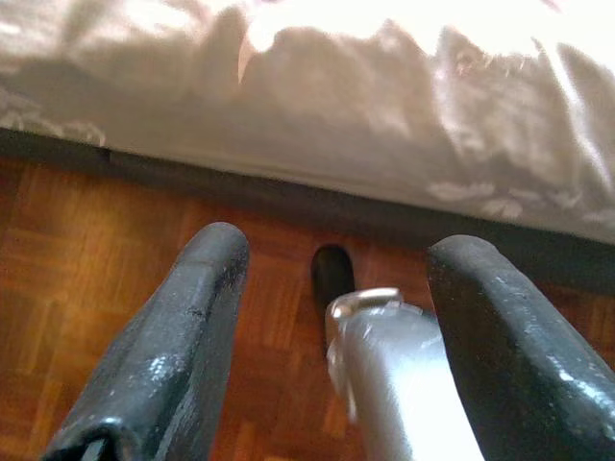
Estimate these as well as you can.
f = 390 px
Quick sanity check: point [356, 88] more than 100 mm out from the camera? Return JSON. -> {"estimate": true}
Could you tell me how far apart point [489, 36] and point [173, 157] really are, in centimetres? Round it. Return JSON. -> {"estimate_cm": 30}
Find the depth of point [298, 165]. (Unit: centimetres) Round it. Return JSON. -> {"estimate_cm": 34}
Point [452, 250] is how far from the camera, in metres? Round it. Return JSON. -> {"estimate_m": 0.09}
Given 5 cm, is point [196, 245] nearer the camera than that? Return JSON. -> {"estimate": false}
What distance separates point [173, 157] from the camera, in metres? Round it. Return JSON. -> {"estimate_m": 0.39}
